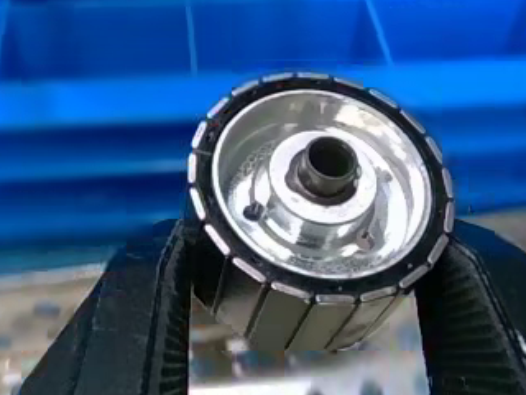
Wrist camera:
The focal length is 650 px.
I'm about to grab the metal roller near <321, 208>. How wide is it? Give it in cm. Answer in JSON.
Answer:
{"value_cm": 3}
please estimate depth for the metal roller near <321, 208>
Give it in cm. Answer in JSON.
Answer:
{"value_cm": 8}
